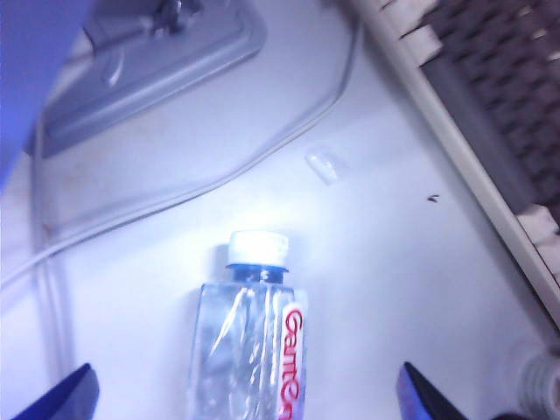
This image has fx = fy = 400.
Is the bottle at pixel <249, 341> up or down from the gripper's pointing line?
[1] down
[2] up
1
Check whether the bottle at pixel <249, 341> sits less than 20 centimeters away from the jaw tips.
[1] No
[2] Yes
2
